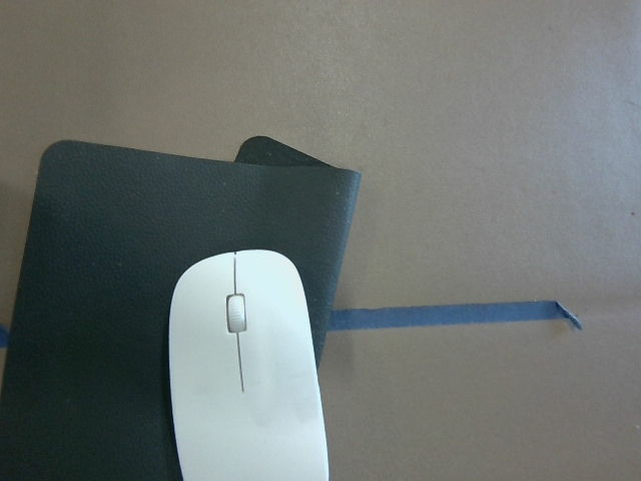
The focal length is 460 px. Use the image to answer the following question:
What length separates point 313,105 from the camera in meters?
0.23

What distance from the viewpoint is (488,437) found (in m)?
0.23

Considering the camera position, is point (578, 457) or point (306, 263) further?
point (578, 457)

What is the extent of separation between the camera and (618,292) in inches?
10.05

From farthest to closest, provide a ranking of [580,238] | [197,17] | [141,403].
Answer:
[580,238], [197,17], [141,403]

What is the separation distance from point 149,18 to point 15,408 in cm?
18.3

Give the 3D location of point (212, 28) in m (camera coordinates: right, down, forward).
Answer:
(-0.053, -0.105, 0.228)

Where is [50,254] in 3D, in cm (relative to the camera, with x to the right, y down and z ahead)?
(-11.4, 0.5, 19.6)

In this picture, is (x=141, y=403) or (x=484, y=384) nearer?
(x=141, y=403)

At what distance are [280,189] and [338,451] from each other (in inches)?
4.90

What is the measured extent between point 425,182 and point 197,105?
119mm

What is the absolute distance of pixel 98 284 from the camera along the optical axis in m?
0.20

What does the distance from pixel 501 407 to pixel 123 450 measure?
0.18 metres

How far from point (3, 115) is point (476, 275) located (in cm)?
23.4

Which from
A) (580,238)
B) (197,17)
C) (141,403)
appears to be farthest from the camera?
(580,238)

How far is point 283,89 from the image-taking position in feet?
0.76

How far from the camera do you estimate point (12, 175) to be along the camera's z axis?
0.20 meters

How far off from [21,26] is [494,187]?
0.24 metres

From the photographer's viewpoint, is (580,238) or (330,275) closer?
(330,275)

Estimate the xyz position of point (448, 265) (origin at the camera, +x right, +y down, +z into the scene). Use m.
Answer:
(0.065, 0.012, 0.237)

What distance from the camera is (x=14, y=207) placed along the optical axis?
0.20 metres

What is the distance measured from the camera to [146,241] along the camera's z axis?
0.665 ft

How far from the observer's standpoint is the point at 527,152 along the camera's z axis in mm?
253
